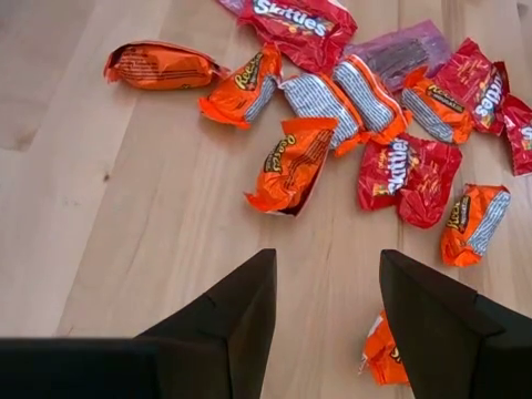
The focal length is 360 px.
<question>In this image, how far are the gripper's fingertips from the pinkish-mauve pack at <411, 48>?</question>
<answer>The gap from the gripper tips to the pinkish-mauve pack at <411, 48> is around 26.9 centimetres.</answer>
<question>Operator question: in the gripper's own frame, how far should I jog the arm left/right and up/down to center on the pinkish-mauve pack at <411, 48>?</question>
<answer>To center the pinkish-mauve pack at <411, 48> on the tool axis, the gripper moves 8.5 centimetres right and 7.6 centimetres up.</answer>
